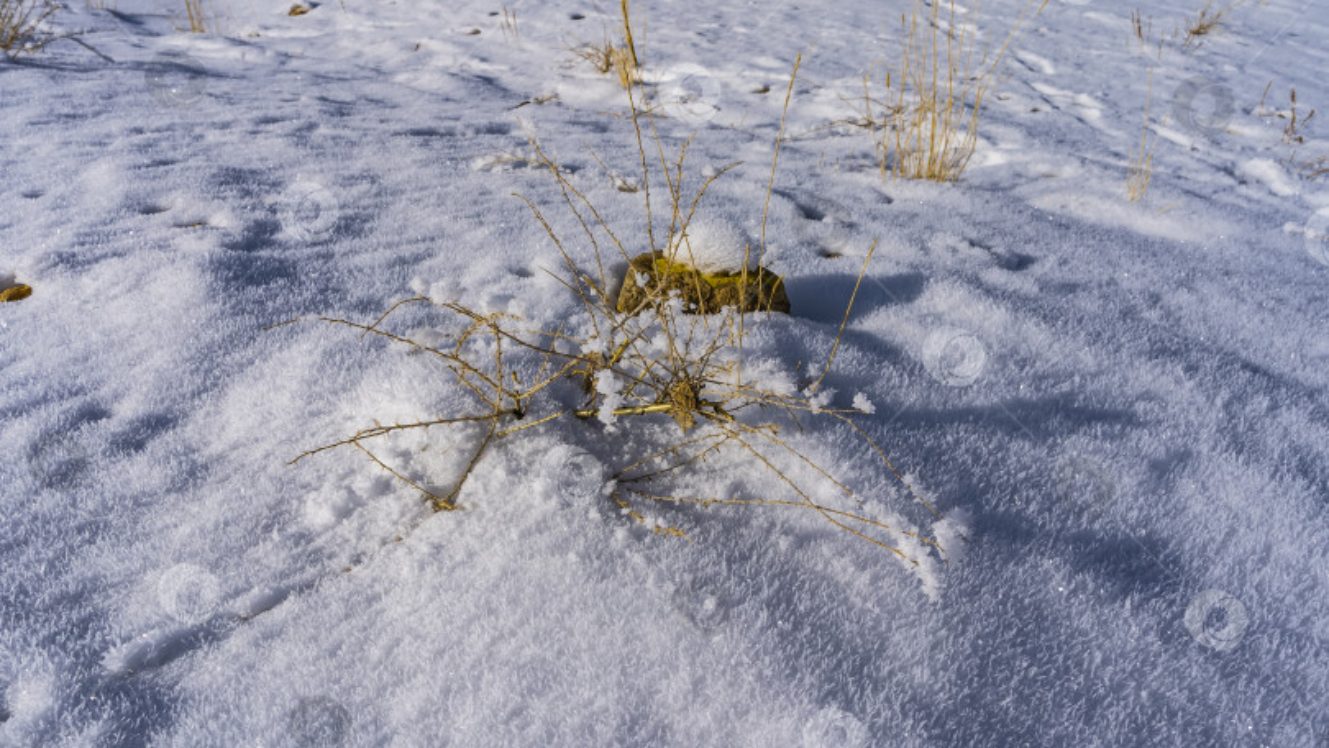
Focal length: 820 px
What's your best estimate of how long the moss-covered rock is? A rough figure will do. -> 18 centimetres.
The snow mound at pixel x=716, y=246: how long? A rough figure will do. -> 9 centimetres.
